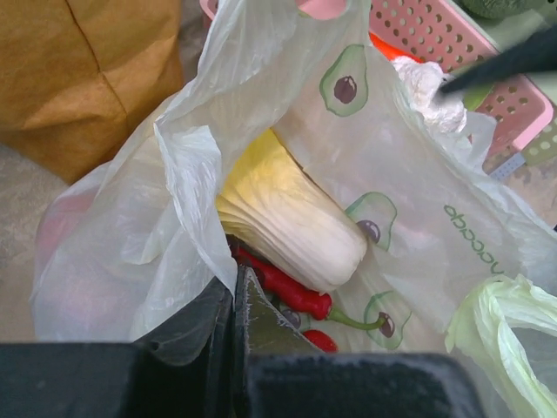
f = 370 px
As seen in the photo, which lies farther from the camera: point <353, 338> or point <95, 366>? point <353, 338>
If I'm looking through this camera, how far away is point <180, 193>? 12.5 cm
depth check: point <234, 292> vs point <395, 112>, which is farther point <395, 112>
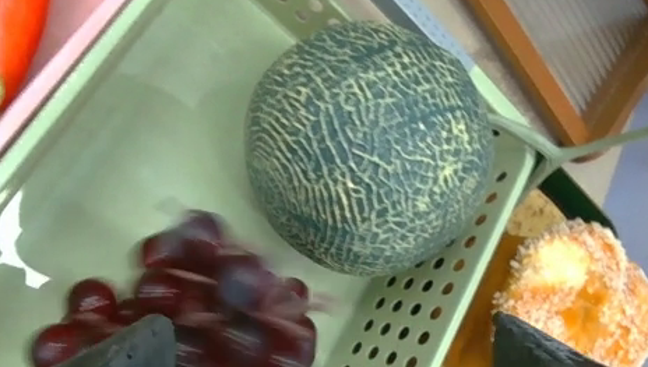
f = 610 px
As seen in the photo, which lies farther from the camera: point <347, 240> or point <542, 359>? point <347, 240>
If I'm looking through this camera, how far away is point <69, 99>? 21.7 cm
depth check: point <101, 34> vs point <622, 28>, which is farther point <622, 28>
